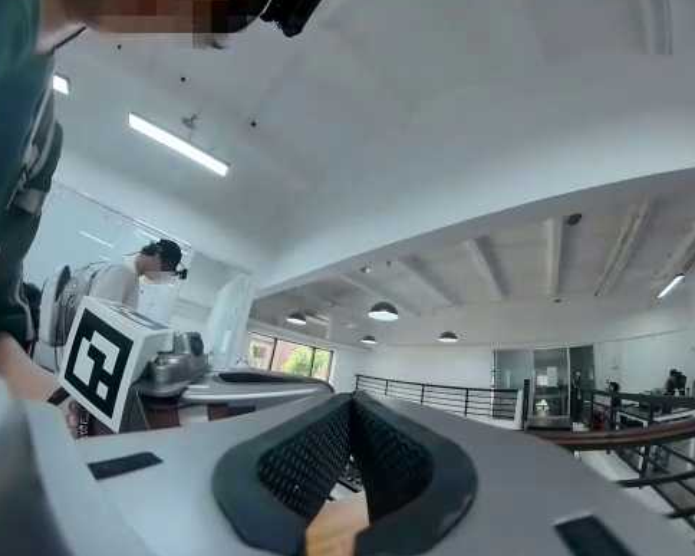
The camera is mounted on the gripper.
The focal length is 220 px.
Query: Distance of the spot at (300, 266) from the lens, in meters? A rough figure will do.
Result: That's 2.62 m.
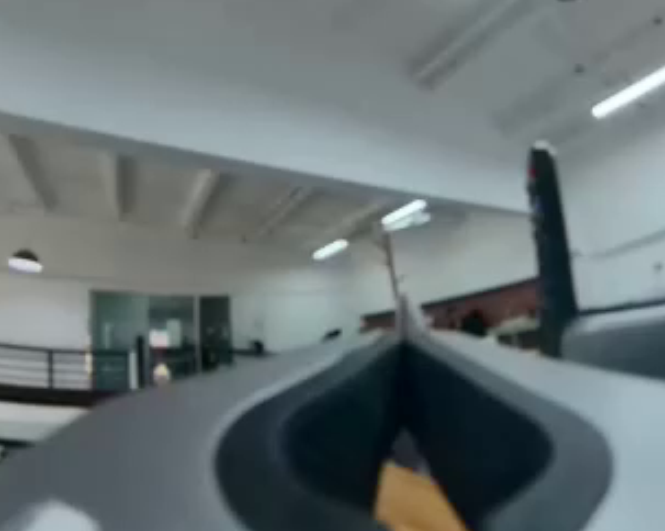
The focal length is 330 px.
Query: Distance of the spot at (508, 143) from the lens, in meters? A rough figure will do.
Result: That's 3.83 m.
